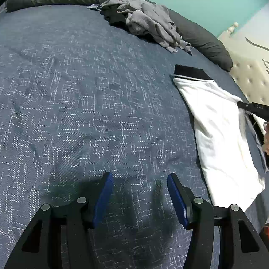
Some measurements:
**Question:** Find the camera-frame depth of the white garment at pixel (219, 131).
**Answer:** It's roughly 18.7 centimeters from the lens.

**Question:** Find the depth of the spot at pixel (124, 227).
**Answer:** It's roughly 9.2 centimeters from the lens.

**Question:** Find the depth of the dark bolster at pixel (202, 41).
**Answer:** It's roughly 64.3 centimeters from the lens.

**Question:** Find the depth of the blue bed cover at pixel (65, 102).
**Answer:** It's roughly 12.5 centimeters from the lens.

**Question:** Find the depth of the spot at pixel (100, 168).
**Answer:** It's roughly 11.1 centimeters from the lens.

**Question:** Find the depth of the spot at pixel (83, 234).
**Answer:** It's roughly 4.4 centimeters from the lens.

